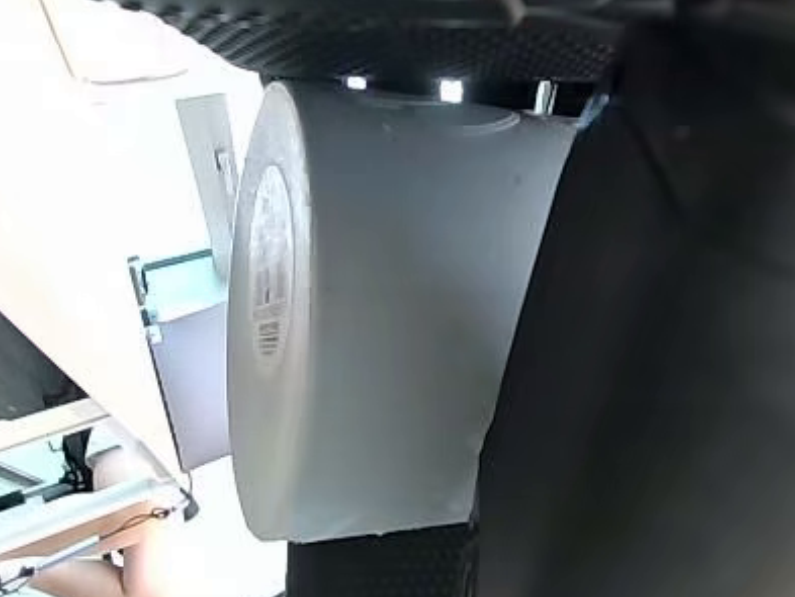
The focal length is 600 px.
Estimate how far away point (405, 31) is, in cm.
6.3
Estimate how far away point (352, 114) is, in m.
0.074
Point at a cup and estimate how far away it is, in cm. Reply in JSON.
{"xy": [393, 322], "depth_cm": 7.2}
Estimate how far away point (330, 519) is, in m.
0.074
